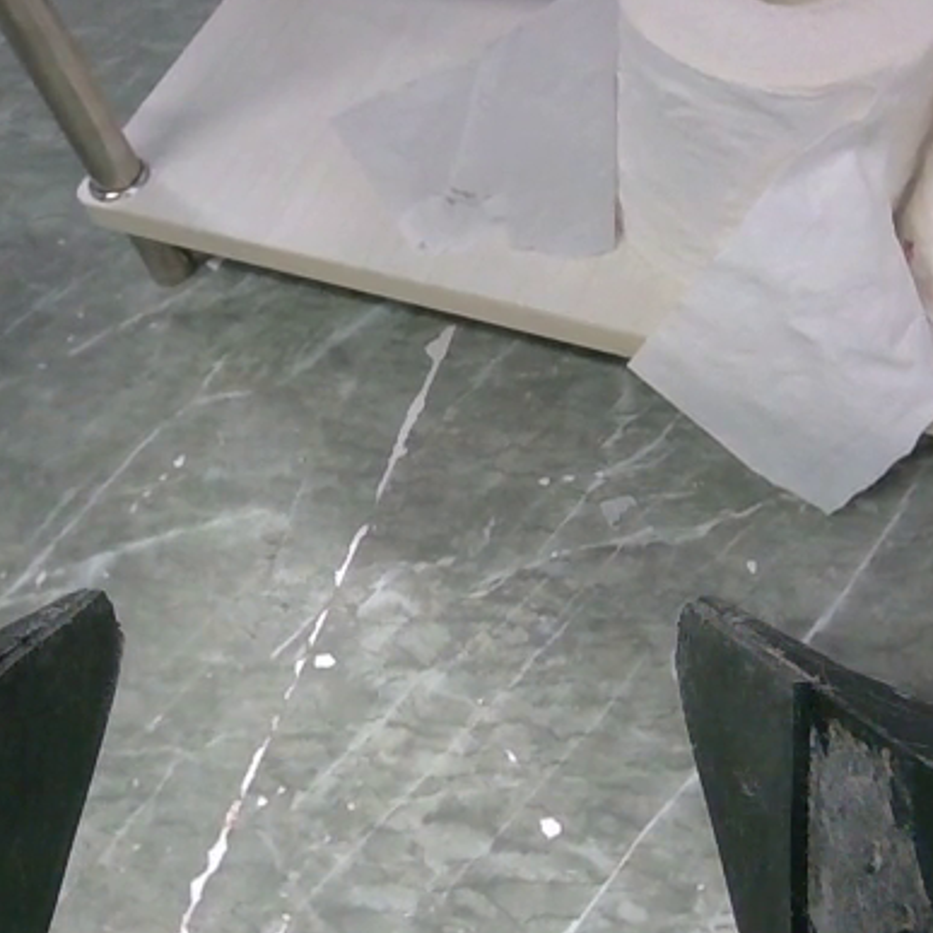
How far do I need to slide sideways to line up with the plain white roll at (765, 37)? Right: 4.1 inches.
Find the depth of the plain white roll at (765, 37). 11.4 inches.
